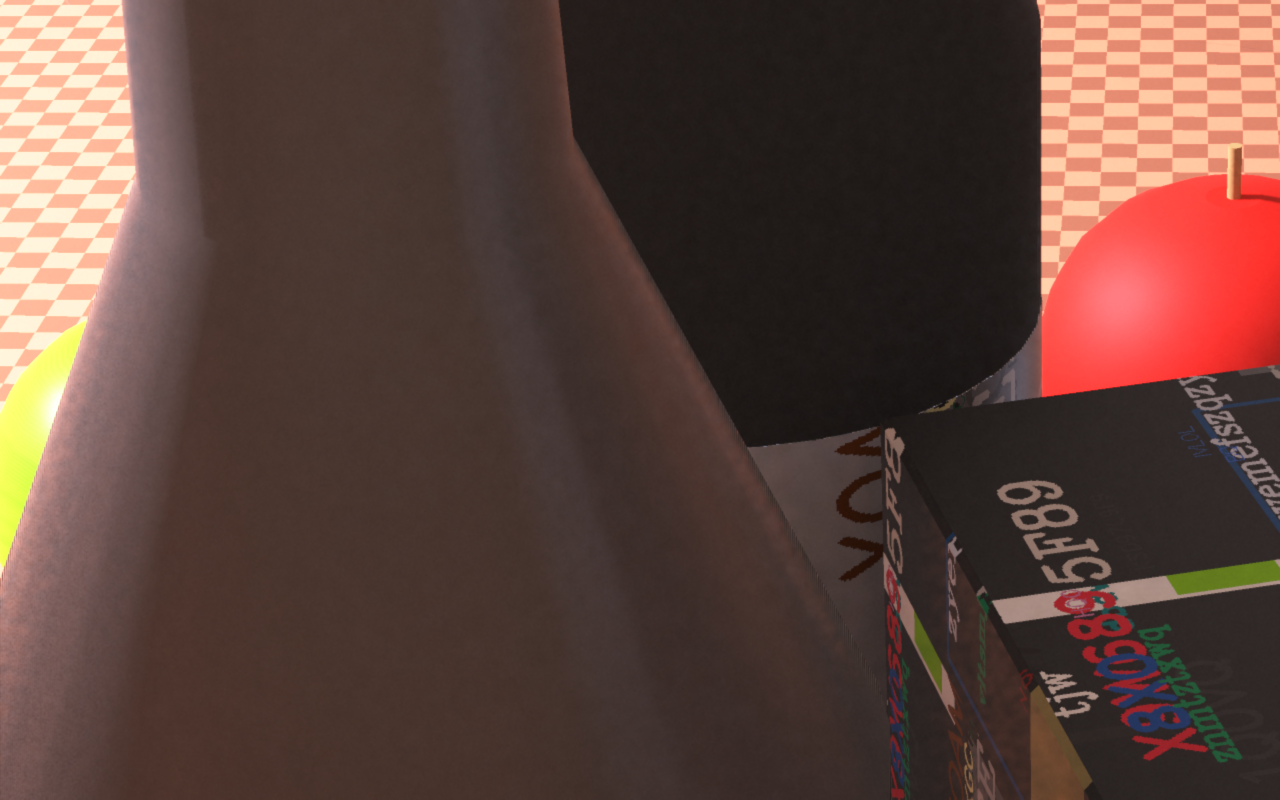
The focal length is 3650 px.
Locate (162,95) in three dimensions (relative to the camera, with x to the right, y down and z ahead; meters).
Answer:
(-0.033, -0.021, 0.254)

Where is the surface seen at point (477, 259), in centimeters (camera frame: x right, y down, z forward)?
(-1.1, -1.0, 25.5)

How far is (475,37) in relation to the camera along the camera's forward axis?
25.0 centimetres

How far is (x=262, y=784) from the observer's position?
0.840 feet

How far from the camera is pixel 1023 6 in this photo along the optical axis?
416mm

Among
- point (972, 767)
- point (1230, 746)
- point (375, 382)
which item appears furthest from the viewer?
point (972, 767)

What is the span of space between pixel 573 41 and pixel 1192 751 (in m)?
0.112

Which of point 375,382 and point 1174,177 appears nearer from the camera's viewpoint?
point 375,382

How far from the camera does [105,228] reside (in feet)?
2.754

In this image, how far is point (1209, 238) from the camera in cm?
65.4

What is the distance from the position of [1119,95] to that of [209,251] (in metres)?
0.643

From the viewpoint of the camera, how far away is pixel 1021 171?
0.417 m

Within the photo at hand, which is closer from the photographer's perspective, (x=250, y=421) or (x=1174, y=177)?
(x=250, y=421)

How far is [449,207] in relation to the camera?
25.3 centimetres

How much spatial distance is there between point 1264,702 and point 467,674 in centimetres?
10.8

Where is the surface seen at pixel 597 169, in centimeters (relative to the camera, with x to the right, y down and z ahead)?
(-0.5, -2.5, 39.6)

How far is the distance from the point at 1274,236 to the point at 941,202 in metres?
0.262

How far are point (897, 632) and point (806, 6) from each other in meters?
0.069

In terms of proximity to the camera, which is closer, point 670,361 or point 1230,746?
point 670,361

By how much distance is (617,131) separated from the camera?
39.4cm

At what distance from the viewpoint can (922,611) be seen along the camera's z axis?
15.12 inches

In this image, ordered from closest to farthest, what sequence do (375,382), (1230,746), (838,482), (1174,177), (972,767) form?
(375,382) < (1230,746) < (972,767) < (838,482) < (1174,177)

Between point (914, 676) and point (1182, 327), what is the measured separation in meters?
0.267
